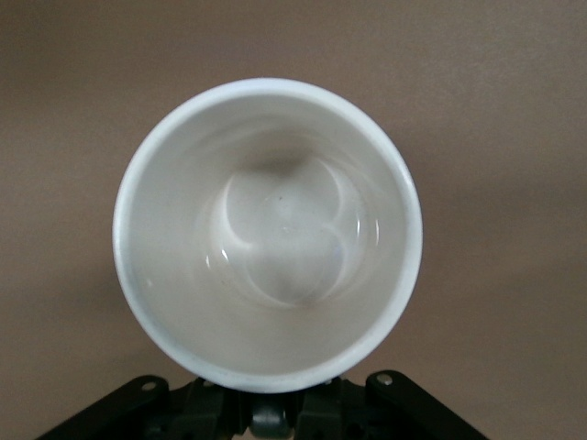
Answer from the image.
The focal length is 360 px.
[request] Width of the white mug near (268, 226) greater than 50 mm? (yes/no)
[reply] Yes.
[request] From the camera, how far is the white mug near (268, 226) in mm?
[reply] 188
